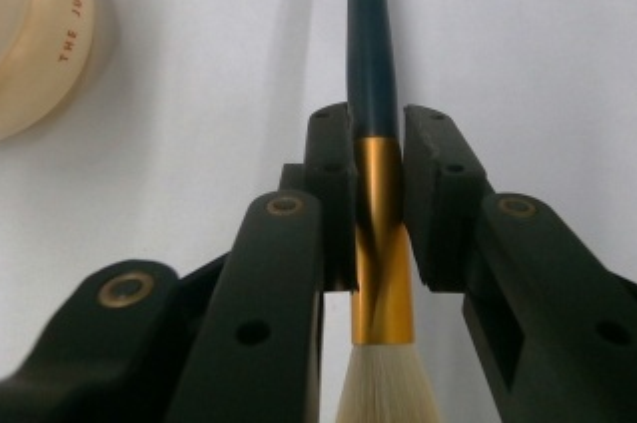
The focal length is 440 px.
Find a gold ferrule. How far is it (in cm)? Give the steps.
Location: (382, 298)
Endpoints: (382, 138), (382, 344)
Size in pixels = 344 - 138 = 206 px
Real size ≈ 4.9 cm
Depth = focal length × real size / size in pixels = 440 × 4.9 / 206 = 10.5 cm
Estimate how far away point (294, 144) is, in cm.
17.2
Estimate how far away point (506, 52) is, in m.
0.171
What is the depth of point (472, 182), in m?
0.082
